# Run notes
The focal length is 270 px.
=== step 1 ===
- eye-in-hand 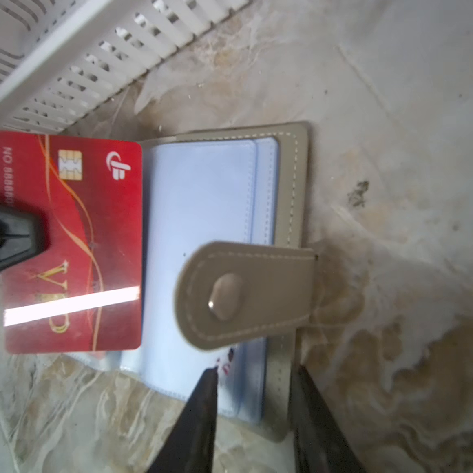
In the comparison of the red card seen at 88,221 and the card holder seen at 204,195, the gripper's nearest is the card holder.
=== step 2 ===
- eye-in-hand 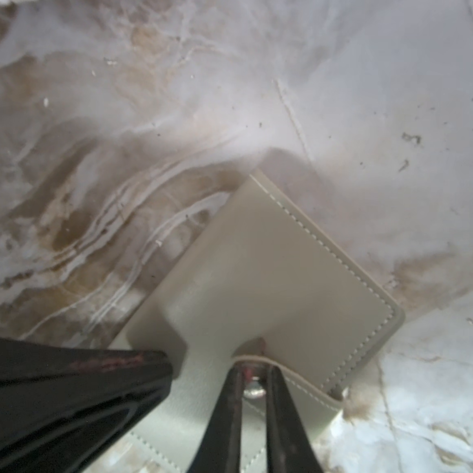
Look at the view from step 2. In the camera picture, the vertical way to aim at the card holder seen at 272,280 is up.
